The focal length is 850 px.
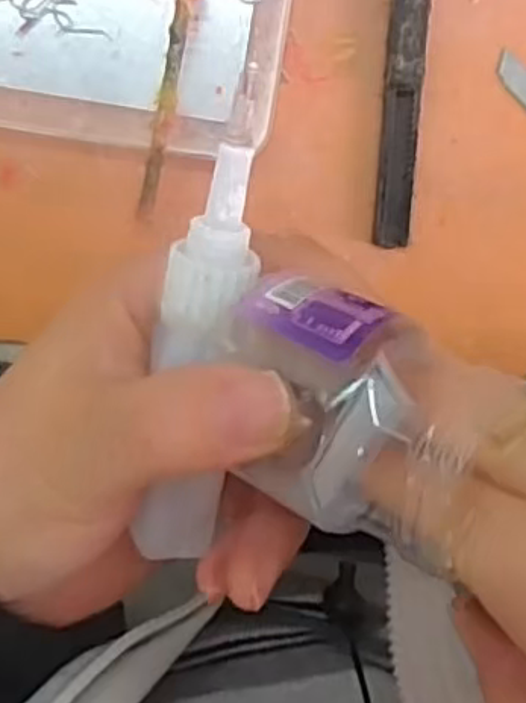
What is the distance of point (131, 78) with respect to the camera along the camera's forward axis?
25.2 cm

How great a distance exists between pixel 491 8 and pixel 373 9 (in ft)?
0.122

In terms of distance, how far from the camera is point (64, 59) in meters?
0.250

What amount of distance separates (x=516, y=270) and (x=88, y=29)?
0.500 ft

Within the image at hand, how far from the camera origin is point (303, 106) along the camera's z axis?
9.95 inches

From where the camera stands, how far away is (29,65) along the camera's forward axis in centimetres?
25.0

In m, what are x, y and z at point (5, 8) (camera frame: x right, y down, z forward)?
(-0.079, -0.105, 0.245)

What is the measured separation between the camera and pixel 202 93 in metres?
0.250

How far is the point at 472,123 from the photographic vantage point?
0.835 ft

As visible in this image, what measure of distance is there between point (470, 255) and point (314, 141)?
6.0cm

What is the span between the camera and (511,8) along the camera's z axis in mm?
247

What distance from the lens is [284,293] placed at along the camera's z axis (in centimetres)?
17.8

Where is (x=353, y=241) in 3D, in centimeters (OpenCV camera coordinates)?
(2.8, -3.5, 26.1)

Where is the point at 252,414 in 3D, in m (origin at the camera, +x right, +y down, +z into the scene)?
(-0.002, 0.010, 0.159)

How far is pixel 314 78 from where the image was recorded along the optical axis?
0.823 ft
